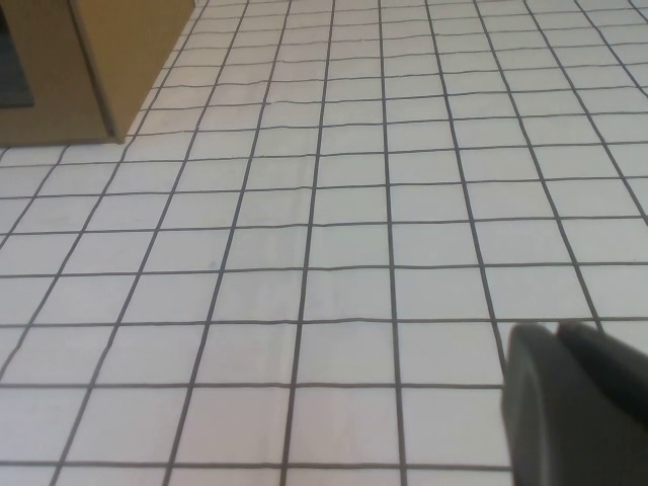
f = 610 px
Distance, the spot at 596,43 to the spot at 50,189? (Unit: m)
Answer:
0.43 m
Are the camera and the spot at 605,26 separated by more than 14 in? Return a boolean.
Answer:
True
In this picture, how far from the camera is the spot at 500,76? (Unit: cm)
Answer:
47 cm
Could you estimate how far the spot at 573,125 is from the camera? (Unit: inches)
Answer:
16 in
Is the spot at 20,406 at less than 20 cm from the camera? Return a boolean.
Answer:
False
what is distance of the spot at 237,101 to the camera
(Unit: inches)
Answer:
19 in
